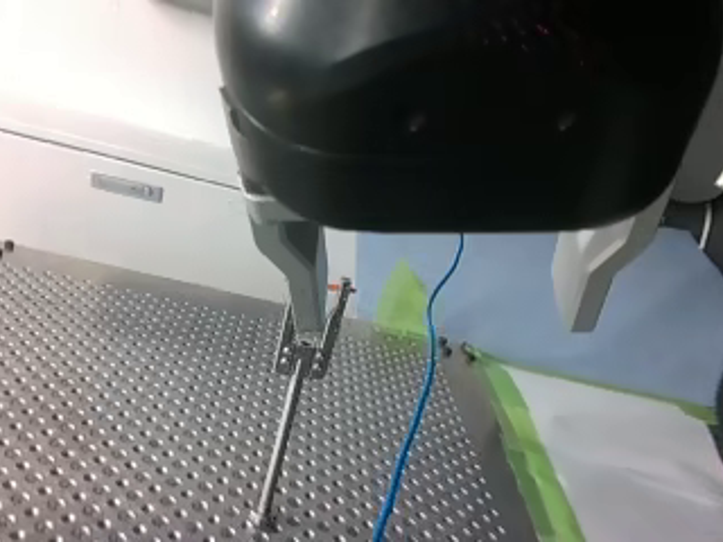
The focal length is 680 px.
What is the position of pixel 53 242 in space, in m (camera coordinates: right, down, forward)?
(-0.543, -0.049, 1.241)

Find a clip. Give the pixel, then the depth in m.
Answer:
(306, 344), 0.409 m

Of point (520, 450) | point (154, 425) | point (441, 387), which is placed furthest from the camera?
point (441, 387)

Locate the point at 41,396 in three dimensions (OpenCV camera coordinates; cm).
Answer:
(-23.3, 9.2, 51.0)

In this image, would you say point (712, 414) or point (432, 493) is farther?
point (712, 414)

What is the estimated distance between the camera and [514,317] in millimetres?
1012

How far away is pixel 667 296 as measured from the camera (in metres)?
1.109

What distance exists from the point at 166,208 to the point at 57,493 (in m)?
0.870

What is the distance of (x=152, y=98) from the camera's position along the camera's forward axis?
1.426 m

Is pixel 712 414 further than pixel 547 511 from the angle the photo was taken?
Yes

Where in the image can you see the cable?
[432, 366]

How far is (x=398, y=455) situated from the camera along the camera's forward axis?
55.0 centimetres

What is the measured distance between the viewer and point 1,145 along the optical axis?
119.1 centimetres

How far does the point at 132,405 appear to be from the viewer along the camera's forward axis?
0.526 metres

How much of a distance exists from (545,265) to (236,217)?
0.550 meters

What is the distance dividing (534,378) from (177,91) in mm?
978

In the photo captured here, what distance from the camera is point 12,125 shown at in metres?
1.194

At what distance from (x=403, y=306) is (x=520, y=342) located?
8.29 inches

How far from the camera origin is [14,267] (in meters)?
0.721
